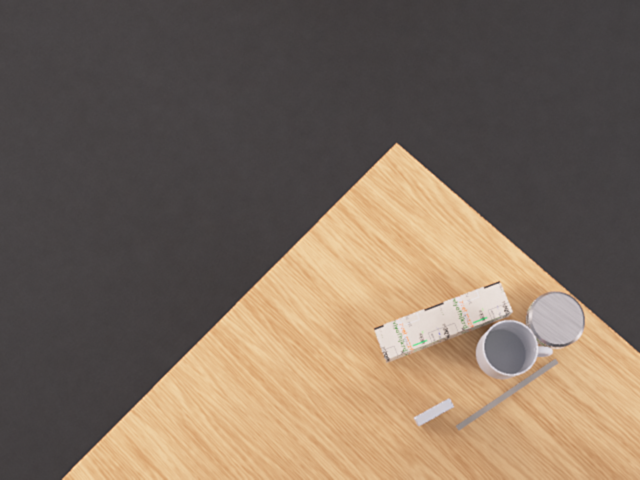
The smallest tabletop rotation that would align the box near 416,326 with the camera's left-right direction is 19 degrees.
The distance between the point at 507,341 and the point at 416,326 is 0.149 m.
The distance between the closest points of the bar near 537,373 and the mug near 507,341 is 0.012 m.
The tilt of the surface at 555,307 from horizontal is 0 degrees.
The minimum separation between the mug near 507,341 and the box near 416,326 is 0.010 m.
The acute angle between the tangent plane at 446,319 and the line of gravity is 90 degrees.
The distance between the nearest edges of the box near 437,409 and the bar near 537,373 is 0.026 m.
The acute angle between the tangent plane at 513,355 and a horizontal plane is 0 degrees.
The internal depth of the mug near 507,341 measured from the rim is 0.089 m.
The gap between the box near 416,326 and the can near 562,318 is 0.027 m.
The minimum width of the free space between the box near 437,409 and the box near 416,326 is 0.084 m.
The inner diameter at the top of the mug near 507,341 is 0.074 m.
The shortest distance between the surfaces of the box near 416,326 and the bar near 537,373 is 0.092 m.
